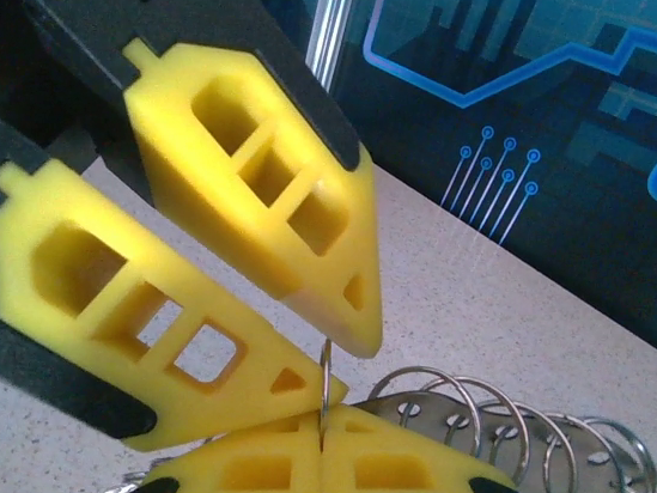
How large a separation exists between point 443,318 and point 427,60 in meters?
0.41

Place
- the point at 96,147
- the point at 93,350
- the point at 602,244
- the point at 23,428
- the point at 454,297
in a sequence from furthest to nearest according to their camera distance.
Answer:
1. the point at 602,244
2. the point at 454,297
3. the point at 23,428
4. the point at 96,147
5. the point at 93,350

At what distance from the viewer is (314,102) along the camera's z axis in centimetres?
7.9

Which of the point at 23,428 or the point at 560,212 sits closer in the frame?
the point at 23,428

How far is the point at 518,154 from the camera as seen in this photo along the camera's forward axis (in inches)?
25.16

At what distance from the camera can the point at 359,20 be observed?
782mm

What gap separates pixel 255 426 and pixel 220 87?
0.182 feet

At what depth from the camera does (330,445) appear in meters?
0.07

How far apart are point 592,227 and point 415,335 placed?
0.30 m

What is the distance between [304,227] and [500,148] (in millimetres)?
632

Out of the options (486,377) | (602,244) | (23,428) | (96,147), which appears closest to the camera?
(96,147)

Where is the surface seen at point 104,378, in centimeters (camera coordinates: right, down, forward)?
(-3.1, 1.8, 6.3)

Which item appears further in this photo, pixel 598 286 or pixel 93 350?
pixel 598 286

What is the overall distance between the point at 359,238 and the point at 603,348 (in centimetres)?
54.0

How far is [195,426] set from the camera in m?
0.07

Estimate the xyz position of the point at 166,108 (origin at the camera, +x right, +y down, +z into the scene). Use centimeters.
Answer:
(-2.3, -2.0, 6.6)

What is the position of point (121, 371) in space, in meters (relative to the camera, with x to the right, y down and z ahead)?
(-0.029, 0.017, 0.064)

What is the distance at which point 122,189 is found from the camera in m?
0.54

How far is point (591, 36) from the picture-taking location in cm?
55.1

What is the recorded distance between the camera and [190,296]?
0.07m

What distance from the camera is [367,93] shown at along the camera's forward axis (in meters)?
0.80

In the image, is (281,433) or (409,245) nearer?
(281,433)

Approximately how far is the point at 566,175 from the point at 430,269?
0.22 metres
